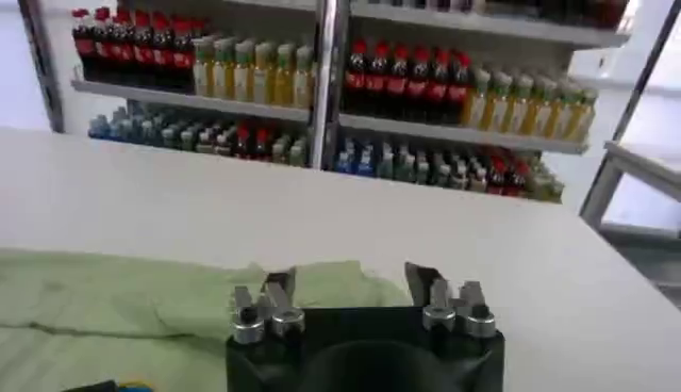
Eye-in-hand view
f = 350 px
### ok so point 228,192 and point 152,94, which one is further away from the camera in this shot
Point 152,94 is more distant.

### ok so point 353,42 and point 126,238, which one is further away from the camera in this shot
Point 353,42 is more distant.

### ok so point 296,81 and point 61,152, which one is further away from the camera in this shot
Point 296,81 is more distant.

